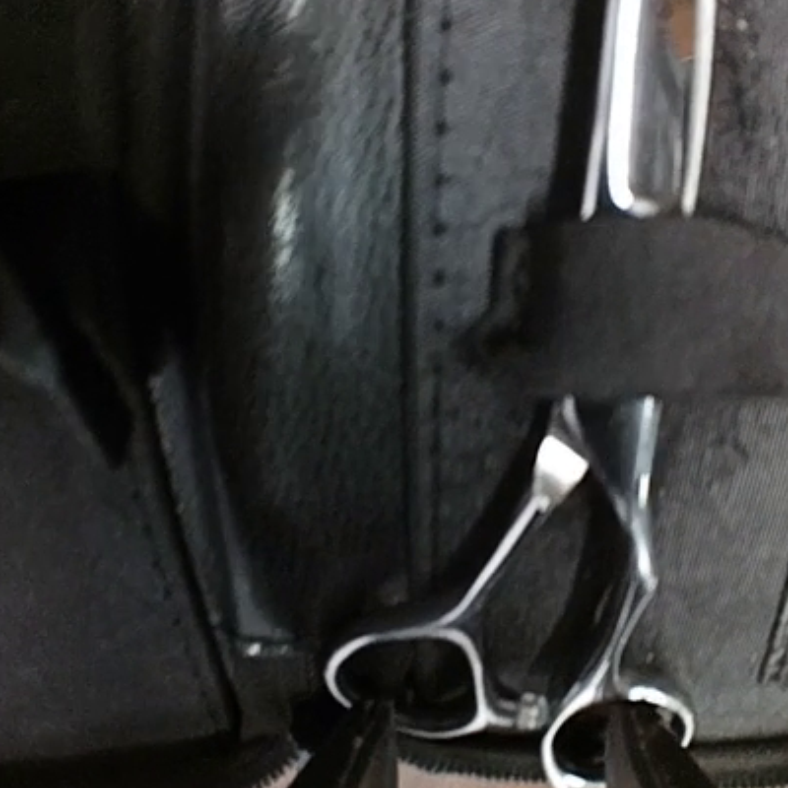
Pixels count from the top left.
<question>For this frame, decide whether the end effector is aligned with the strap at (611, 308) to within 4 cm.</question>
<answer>Nope.</answer>
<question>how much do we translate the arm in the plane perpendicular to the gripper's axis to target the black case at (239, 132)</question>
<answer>Left by 2.6 cm; up by 8.5 cm.</answer>
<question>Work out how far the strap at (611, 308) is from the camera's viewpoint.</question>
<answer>6.6 cm.</answer>
